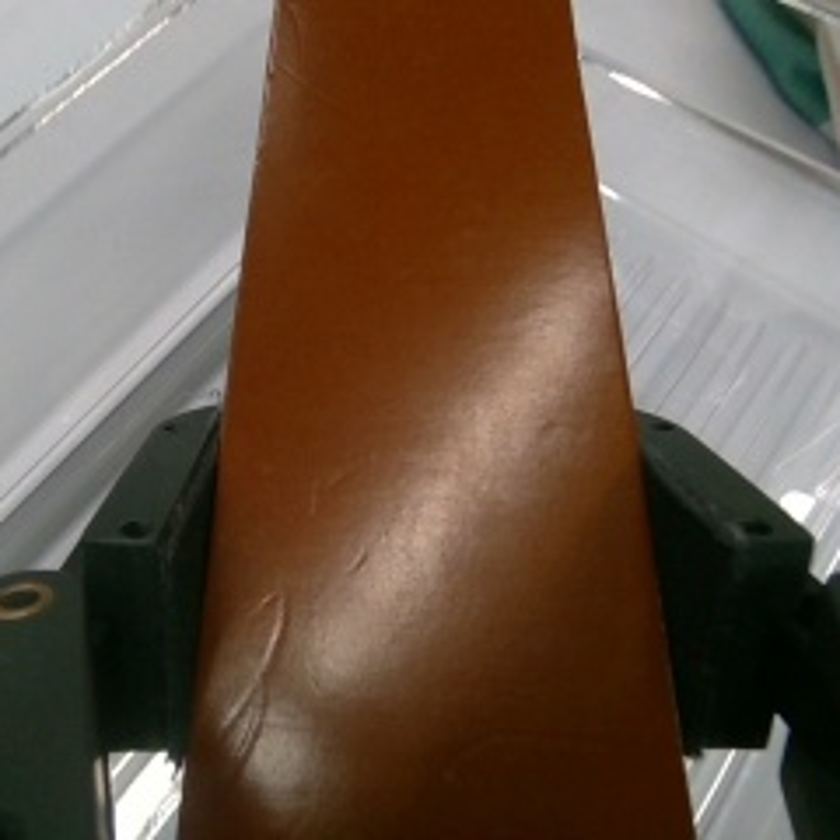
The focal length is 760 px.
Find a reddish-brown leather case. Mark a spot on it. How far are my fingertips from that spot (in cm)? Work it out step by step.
Where the fingertips would meet: pixel (397, 470), depth ≈ 11.4 cm
Reddish-brown leather case: pixel (432, 435), depth ≈ 8.3 cm
Forward = object depth − fingertip depth = 8.3 − 11.4 = -3.1 cm
Right of the fingertips ≈ 0.1 cm
Down from the fingertips ≈ -0.6 cm
Straight-line distance = √(forward² + right² + down²) = √((-3.1)² + 0.1² + (-0.6)²) = 3.2 cm
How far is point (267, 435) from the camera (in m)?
0.084
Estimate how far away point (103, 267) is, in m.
0.197
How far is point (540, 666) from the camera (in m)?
0.073
